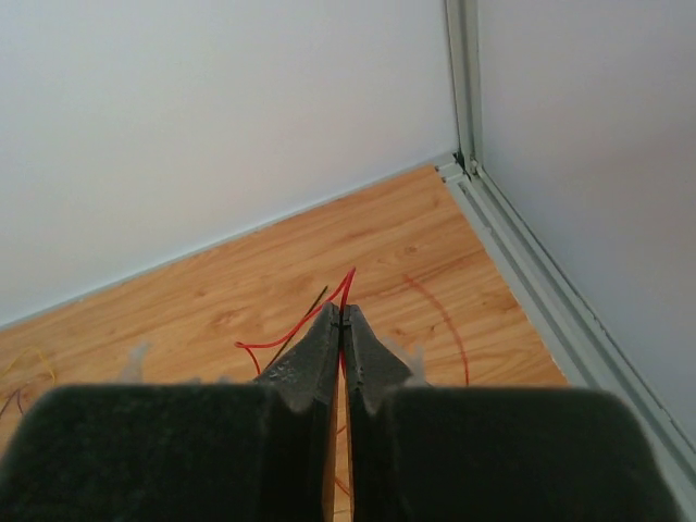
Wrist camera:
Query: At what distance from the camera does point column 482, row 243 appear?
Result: about 54.6 cm
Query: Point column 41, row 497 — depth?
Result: about 2.9 cm
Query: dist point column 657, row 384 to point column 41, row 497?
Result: about 51.2 cm
